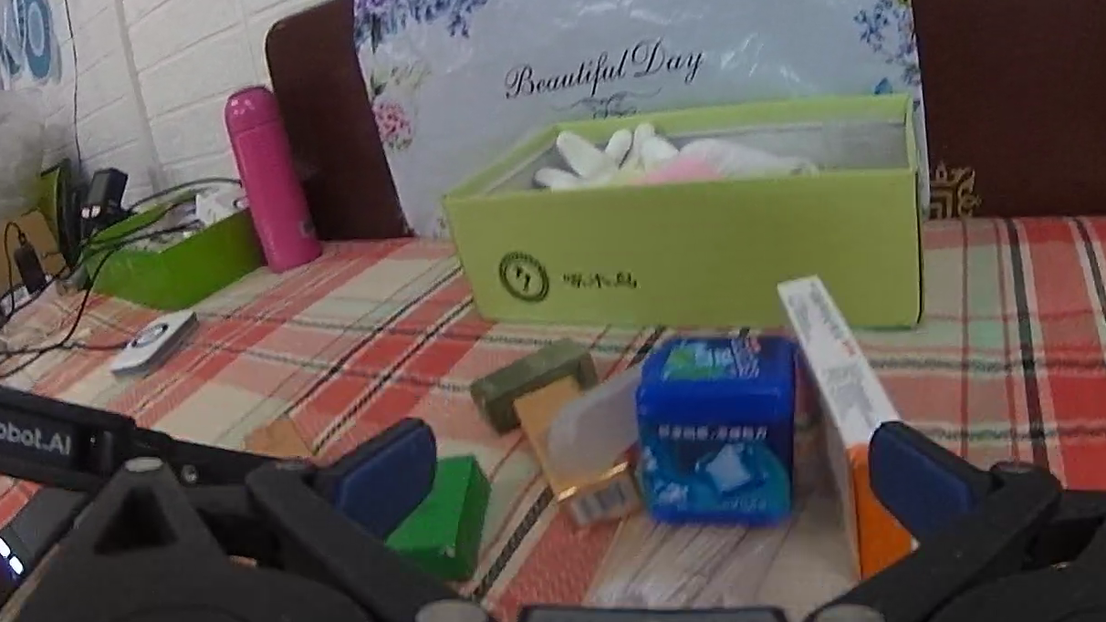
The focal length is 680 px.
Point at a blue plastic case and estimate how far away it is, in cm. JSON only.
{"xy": [716, 402], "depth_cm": 22.2}
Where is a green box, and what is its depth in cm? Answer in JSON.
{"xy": [685, 254], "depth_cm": 36.3}
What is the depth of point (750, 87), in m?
0.477
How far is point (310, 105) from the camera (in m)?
0.648
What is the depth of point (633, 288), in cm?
38.6
